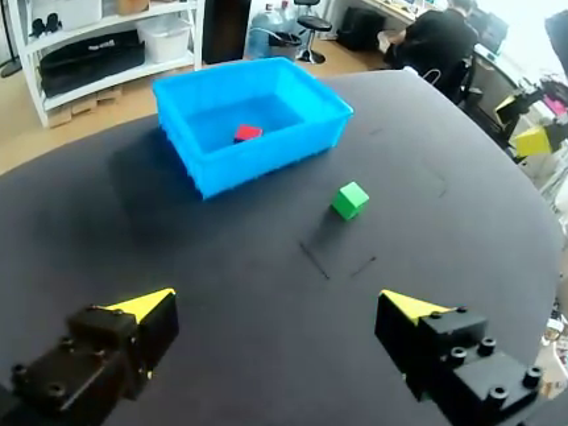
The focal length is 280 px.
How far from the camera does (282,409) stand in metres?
0.202

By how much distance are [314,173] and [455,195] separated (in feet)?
0.852

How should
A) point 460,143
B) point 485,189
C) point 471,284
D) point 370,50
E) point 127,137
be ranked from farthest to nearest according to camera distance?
point 370,50 → point 460,143 → point 485,189 → point 127,137 → point 471,284

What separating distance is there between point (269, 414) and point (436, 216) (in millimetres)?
342

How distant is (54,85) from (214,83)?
1.534 metres

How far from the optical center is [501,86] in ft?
5.782

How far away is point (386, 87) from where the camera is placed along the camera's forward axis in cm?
58.9

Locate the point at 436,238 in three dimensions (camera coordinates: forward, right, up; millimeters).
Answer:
(348, 215, -38)

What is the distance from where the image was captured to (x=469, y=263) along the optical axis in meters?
0.335

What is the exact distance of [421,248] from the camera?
1.090 feet

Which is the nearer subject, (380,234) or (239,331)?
(239,331)

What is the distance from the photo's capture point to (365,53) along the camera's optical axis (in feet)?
8.461

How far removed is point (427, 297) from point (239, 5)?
6.642 feet

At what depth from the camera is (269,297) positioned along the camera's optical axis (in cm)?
26.1

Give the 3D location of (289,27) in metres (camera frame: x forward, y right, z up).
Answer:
(1.910, 0.054, 1.519)

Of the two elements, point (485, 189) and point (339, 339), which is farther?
point (485, 189)

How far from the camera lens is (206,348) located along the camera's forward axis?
22.2cm

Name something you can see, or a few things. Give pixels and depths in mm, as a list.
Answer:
- box (261, 153): 308 mm
